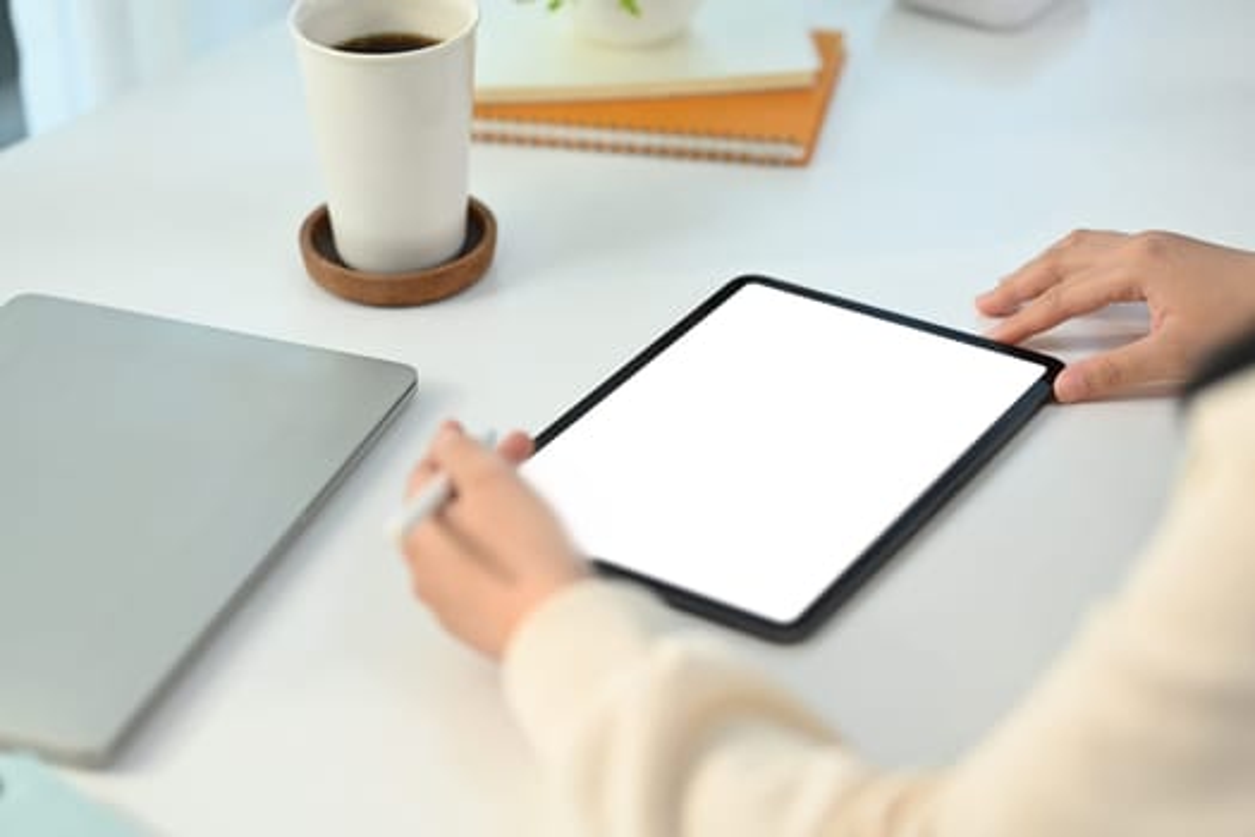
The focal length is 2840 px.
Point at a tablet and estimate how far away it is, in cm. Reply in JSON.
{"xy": [778, 450], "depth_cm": 126.5}
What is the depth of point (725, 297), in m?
1.379
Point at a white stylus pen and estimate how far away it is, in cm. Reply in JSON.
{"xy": [426, 501], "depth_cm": 114.7}
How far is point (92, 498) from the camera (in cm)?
120.9
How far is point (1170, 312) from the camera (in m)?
1.345
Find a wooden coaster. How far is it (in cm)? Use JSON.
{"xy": [407, 280], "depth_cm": 137.2}
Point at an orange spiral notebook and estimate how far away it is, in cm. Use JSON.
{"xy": [680, 123], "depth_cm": 152.9}
